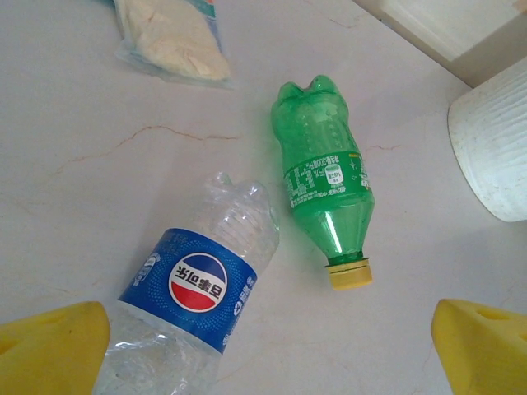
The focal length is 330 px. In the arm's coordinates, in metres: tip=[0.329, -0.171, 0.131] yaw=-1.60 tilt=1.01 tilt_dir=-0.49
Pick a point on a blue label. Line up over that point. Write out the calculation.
Blue label: pixel (193, 305)
Spot straight below the gripper: (191, 324)
Offset right in the image: about 0.001 m
Offset up in the image: about 0.007 m
Image right, in the arm's axes = (cos(yaw), sin(yaw)) = (cos(-1.60), sin(-1.60)) = (-0.029, -1.000)
Image up, in the arm's axes = (-sin(yaw), cos(yaw)) = (1.000, -0.029)
Move = offset right * image right + offset up * image up = 0.001 * (-0.029, -1.000) + 0.007 * (1.000, -0.029) = (0.007, -0.001) m
New position = tip + move = (0.329, -0.171) + (0.007, -0.001) = (0.336, -0.172) m
Distance to move = sqrt(0.007^2 + (-0.001)^2) = 0.007 m
Lined up before moving (within 0.02 m)? 0.007 < 0.02, so yes
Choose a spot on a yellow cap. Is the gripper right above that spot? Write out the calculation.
Yellow cap: pixel (349, 275)
Spot straight below the gripper: (191, 324)
Offset right in the image: about 0.120 m
Offset up in the image: about 0.035 m
Image right, in the arm's axes = (cos(yaw), sin(yaw)) = (cos(-1.60), sin(-1.60)) = (-0.029, -1.000)
Image up, in the arm's axes = (-sin(yaw), cos(yaw)) = (1.000, -0.029)
Move = offset right * image right + offset up * image up = 0.120 * (-0.029, -1.000) + 0.035 * (1.000, -0.029) = (0.032, -0.121) m
New position = tip + move = (0.329, -0.171) + (0.032, -0.121) = (0.361, -0.292) m
Distance to move = sqrt(0.032^2 + (-0.121)^2) = 0.125 m
Lined up (within 0.02 m)? 0.125 >= 0.02, so no
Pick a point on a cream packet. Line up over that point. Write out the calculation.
Cream packet: pixel (174, 37)
Spot straight below the gripper: (191, 324)
Offset right in the image: about -0.016 m
Offset up in the image: about 0.195 m
Image right, in the arm's axes = (cos(yaw), sin(yaw)) = (cos(-1.60), sin(-1.60)) = (-0.029, -1.000)
Image up, in the arm's axes = (-sin(yaw), cos(yaw)) = (1.000, -0.029)
Move = offset right * image right + offset up * image up = -0.016 * (-0.029, -1.000) + 0.195 * (1.000, -0.029) = (0.195, 0.010) m
New position = tip + move = (0.329, -0.171) + (0.195, 0.010) = (0.524, -0.161) m
Distance to move = sqrt(0.195^2 + 0.010^2) = 0.195 m
Lined up before moving (within 0.02 m)? 0.195 >= 0.02, so no
